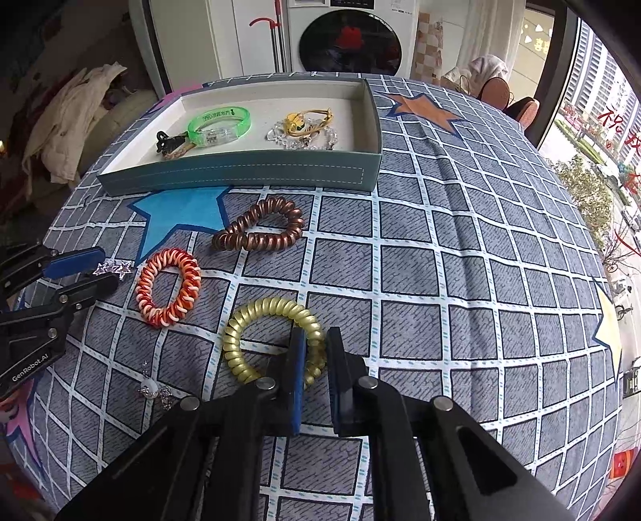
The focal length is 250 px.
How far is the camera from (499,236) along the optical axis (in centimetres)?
16.2

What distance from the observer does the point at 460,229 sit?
0.537 feet

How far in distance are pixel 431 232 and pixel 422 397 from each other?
0.370 ft

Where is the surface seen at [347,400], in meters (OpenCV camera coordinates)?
(0.011, 0.041, 0.072)

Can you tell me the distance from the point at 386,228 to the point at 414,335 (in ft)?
0.248

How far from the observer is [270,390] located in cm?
7.5

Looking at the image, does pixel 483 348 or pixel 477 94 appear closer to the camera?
pixel 483 348

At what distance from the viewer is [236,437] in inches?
2.10

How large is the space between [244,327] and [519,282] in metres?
0.198

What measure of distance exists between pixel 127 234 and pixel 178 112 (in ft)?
0.828

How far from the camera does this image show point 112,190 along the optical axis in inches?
7.65

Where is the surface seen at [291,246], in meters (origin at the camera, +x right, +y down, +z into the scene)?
(-0.015, -0.018, 0.159)

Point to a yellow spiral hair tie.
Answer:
[255,314]

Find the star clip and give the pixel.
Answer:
[114,267]

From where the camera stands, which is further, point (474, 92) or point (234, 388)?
point (474, 92)

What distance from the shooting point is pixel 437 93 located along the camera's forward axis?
324mm

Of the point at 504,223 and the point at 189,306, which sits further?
the point at 504,223

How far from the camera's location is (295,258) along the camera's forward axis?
0.510ft

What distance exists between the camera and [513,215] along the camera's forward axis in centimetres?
17.3
